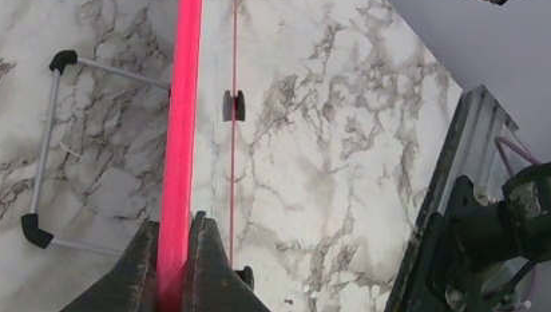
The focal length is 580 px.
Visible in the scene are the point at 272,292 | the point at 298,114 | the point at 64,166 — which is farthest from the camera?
the point at 298,114

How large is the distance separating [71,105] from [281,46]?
0.909 feet

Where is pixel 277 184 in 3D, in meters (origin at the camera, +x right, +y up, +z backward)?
(0.000, -0.026, -0.534)

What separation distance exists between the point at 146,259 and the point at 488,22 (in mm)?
839

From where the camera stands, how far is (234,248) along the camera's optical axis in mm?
470

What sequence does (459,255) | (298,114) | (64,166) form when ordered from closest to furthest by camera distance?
(64,166) → (298,114) → (459,255)

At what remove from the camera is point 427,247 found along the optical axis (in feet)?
2.082

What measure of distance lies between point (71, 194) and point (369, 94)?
0.421 metres

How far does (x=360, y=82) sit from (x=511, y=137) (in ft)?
1.089

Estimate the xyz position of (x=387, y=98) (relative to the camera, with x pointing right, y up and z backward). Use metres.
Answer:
(0.134, 0.071, -0.733)

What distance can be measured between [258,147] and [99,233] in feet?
0.630

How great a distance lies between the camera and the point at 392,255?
0.605 meters

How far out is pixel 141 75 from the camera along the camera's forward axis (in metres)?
0.473

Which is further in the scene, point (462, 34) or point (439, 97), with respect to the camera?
point (462, 34)

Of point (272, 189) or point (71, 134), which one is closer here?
point (71, 134)

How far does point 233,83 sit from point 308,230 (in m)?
0.154

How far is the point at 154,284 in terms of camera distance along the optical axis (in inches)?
4.01

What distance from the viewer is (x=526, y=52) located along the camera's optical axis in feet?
2.837

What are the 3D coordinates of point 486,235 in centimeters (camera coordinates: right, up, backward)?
(22.3, -8.5, -65.1)

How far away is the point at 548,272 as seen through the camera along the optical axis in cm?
80.2

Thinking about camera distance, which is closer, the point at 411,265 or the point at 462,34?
the point at 411,265

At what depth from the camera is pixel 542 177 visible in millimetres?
605

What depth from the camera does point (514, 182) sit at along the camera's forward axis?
0.630m
